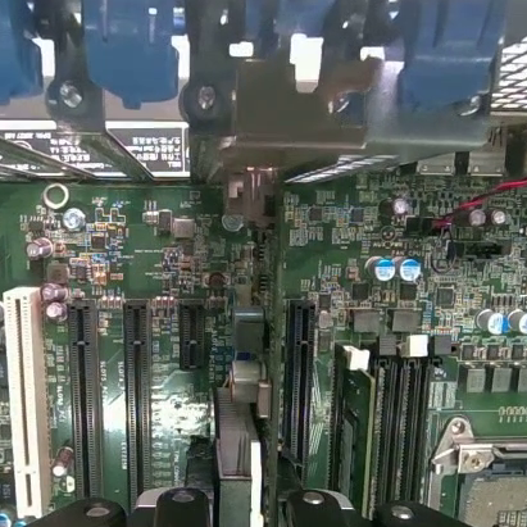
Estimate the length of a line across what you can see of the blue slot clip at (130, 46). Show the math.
Real size ≈ 1.1 cm
Opposite edges: (87, 48), (172, 46)
Apparent size = √((172 - 87)² + (48 - 46)²) = 85 px
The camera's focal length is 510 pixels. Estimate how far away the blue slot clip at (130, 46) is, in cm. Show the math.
Distance = focal length × real size / apparent size = 510 × 1.1 / 85 = 6.6 cm
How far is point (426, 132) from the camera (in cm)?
7.9
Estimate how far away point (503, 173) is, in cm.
17.5
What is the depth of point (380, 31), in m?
0.069
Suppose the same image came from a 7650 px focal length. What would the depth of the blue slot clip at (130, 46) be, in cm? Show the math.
Distance = focal length × real size / apparent size = 7650 × 1.1 / 85 = 99.0 cm
